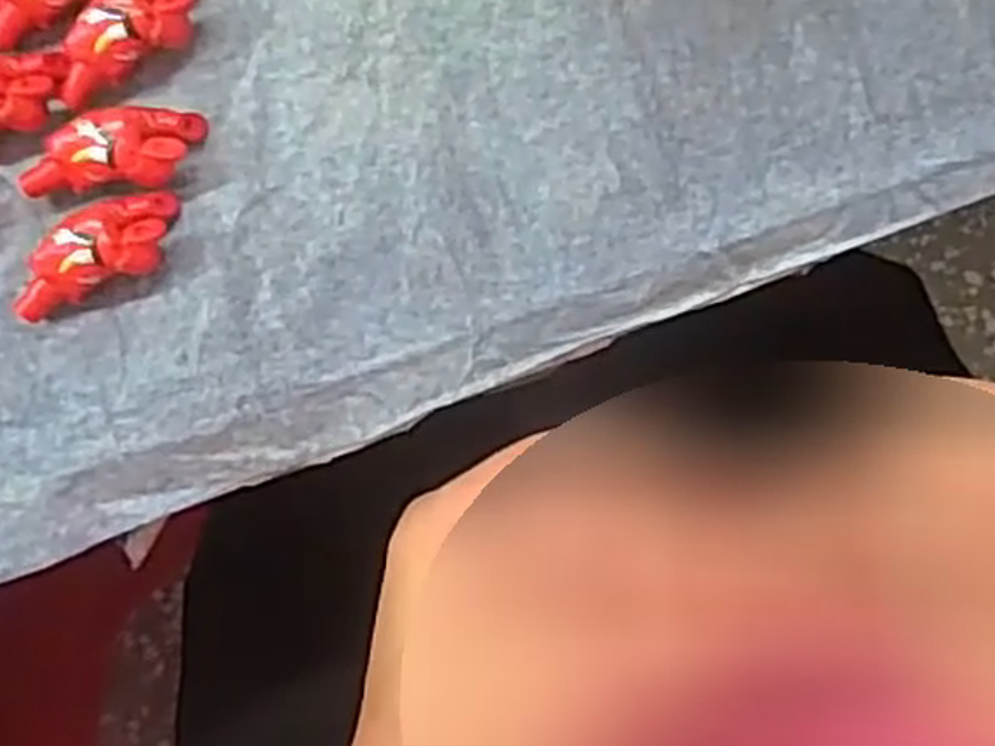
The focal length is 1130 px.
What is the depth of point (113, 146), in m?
0.266
